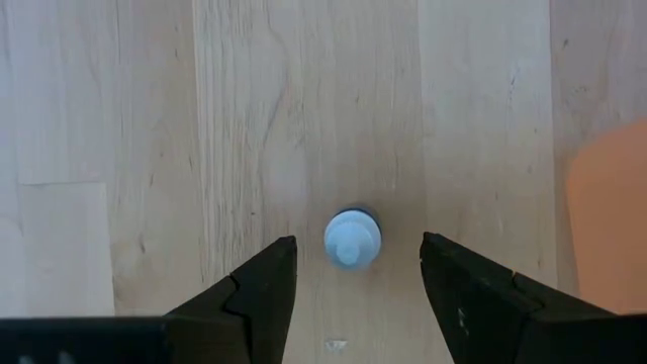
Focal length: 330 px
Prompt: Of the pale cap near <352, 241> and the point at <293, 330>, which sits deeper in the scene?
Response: The point at <293, 330>

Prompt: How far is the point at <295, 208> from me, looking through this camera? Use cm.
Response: 13.1 cm

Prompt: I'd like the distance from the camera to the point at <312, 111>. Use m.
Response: 0.129 m

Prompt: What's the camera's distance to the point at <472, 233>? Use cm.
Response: 12.1 cm

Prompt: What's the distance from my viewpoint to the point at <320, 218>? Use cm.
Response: 13.0 cm

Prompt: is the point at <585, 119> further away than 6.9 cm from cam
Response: Yes

